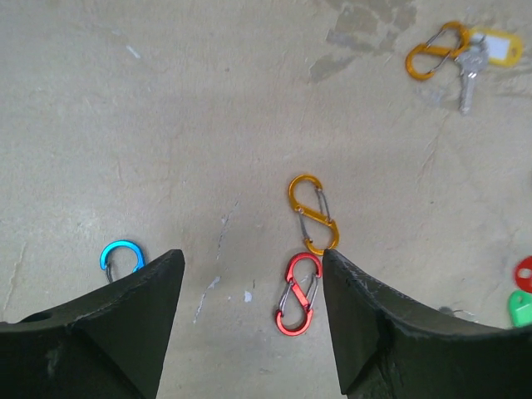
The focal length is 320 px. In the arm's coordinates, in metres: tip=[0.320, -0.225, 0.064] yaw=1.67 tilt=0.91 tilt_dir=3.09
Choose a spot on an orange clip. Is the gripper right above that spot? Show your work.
Orange clip: at (313, 213)
Going straight down, the gripper lands at: (240, 248)
Error right in the picture ≈ 0.044 m
Error up in the picture ≈ 0.021 m
Picture right, in the arm's axes = (cos(yaw), sin(yaw)) = (cos(1.67), sin(1.67)) = (-0.099, 0.995)
Picture up, in the arm's axes = (-sin(yaw), cos(yaw)) = (-0.995, -0.099)
Move = error right × picture right + error up × picture up = 0.044 × (-0.099, 0.995) + 0.021 × (-0.995, -0.099) = (-0.025, 0.042) m
Goal = tip + move = (0.320, -0.225) + (-0.025, 0.042) = (0.295, -0.183) m
Length of the move = √((-0.025)² + 0.042²) = 0.049 m
Lined up (within 0.02 m)? 0.049 ≥ 0.02, so no
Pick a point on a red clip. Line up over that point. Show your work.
Red clip: at (298, 294)
Going straight down, the gripper lands at: (240, 248)
Error right in the picture ≈ 0.035 m
Error up in the picture ≈ -0.029 m
Picture right, in the arm's axes = (cos(yaw), sin(yaw)) = (cos(1.67), sin(1.67)) = (-0.099, 0.995)
Picture up, in the arm's axes = (-sin(yaw), cos(yaw)) = (-0.995, -0.099)
Move = error right × picture right + error up × picture up = 0.035 × (-0.099, 0.995) + (-0.029) × (-0.995, -0.099) = (0.025, 0.038) m
Goal = tip + move = (0.320, -0.225) + (0.025, 0.038) = (0.345, -0.187) m
Length of the move = √(0.025² + 0.038²) = 0.045 m
Already lined up (within 0.02 m)? 0.045 ≥ 0.02, so no
